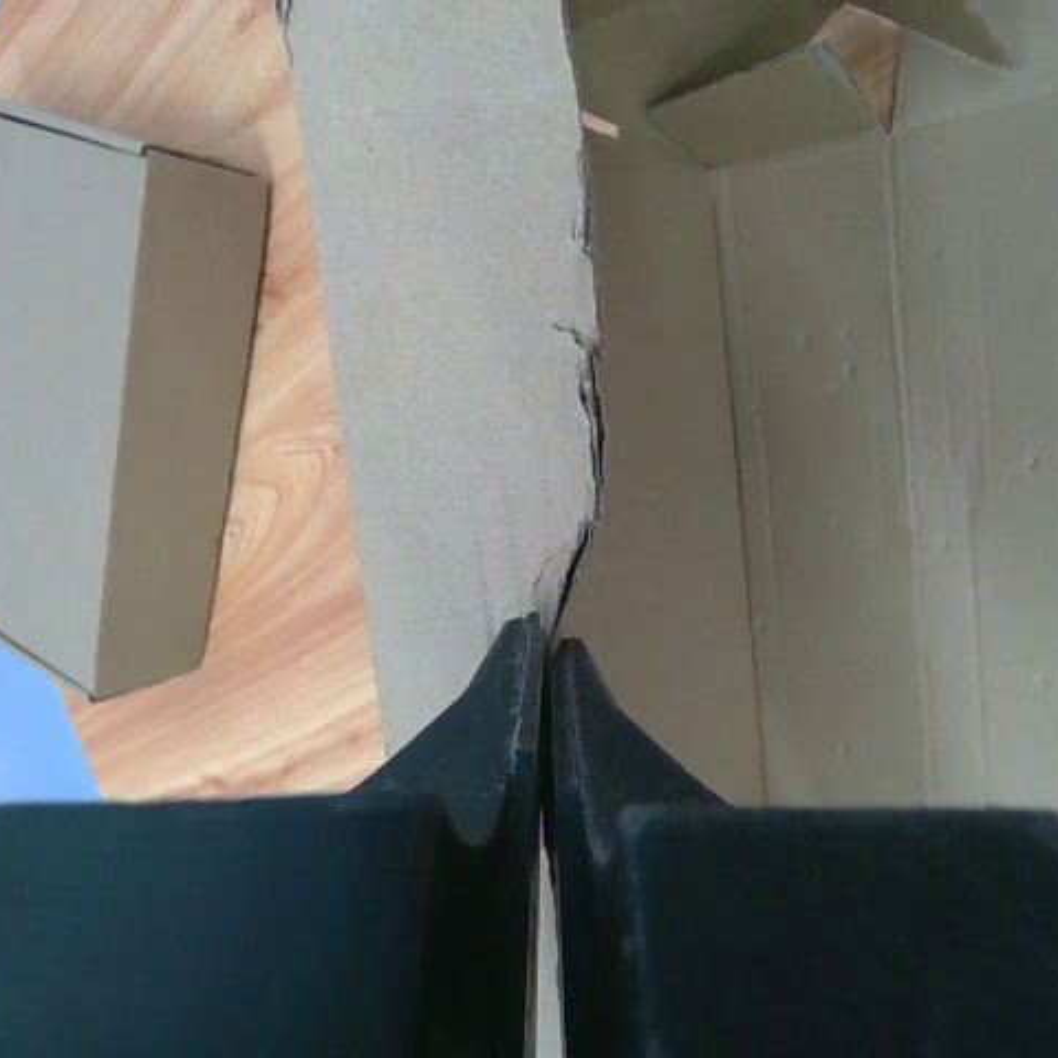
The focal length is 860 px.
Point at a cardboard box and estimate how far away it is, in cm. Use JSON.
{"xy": [87, 258], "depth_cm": 37.3}
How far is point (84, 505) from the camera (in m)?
0.400
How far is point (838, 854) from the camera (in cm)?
3.3
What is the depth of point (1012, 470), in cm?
26.8
